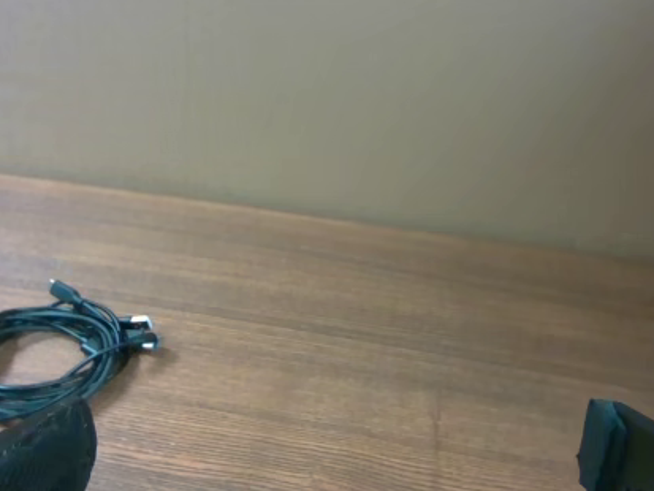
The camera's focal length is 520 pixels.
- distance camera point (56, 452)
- approx. 3.3 inches
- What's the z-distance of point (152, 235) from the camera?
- approx. 21.6 inches
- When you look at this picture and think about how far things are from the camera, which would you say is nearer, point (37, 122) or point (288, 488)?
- point (288, 488)
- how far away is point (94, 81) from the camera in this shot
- approx. 23.8 inches
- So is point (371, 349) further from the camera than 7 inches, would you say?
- yes
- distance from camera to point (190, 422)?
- approx. 13.0 inches
